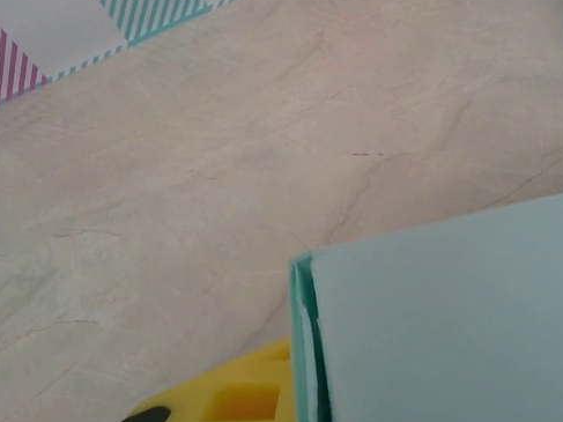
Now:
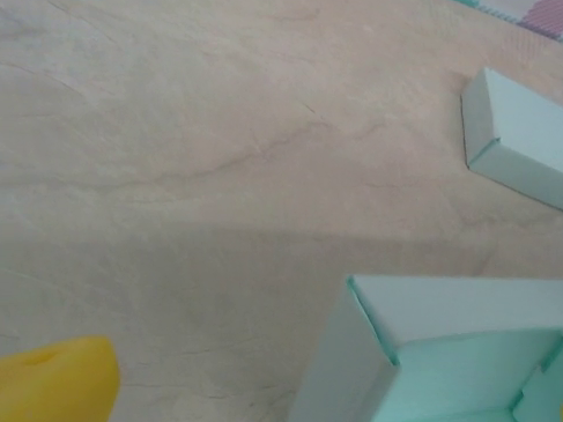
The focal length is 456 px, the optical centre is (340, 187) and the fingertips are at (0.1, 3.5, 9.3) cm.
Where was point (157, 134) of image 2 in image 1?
[185, 318]
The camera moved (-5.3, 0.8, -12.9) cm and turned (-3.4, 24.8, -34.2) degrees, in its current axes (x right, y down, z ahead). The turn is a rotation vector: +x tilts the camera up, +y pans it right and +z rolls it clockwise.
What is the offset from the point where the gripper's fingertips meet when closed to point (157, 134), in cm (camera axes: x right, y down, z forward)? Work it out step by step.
Match in image 1: (185, 318)
Lens distortion: small
Corrected for the turn = (185, 318) rotated by (3.4, -24.8, 34.2) degrees = (-140, 114)
Disparity in x = -140 - 157 = -297 px
Pixels from centre = -140 - 340 = -480 px
Depth = (focal length · move right - pixels from centre · move ahead) / disparity = (456 · (-5.3) - (-480) · (-12.9)) / (-297) = (-2416.8 - 6192) / (-297) = -8608.8 / (-297) = 29.0 cm
Right of the camera = (x - centre x) · depth / focal length = (157 - 340) · 29.0 / 456 = -11.6 cm
Down from the camera = (y - centre y) · depth / focal length = (134 - 187) · 29.0 / 456 = -3.4 cm
From the fingertips = (right, down, depth) - fingertips = (-11.6, -3.4, 29.0) - (0.1, 3.5, 9.3) = (-11.7, -6.9, 19.7) cm
Between the fingers? no
